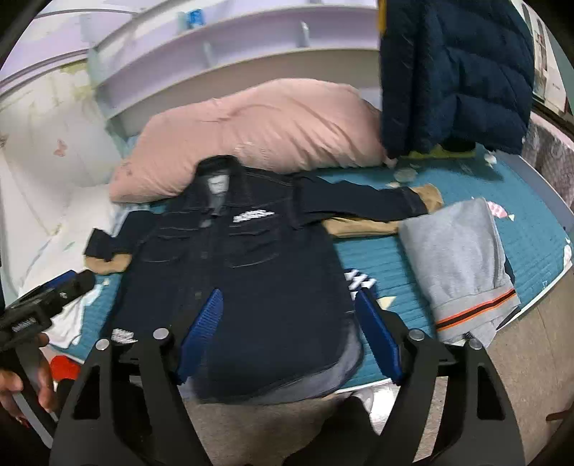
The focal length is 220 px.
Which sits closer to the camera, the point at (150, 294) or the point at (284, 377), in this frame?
The point at (284, 377).
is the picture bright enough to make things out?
yes, it's well lit
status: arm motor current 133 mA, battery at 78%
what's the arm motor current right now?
133 mA
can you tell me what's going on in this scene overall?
a dark long-sleeved jacket is spread out on a teal surface, with a big pink pillow behind it and a folded grey garment off to the right. a dark puffy coat hangs at the upper right, and there are pale shelves at the back. black gripper parts reach in from the bottom and left edges.
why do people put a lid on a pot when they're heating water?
the lid traps heat and steam, so the water boils faster.
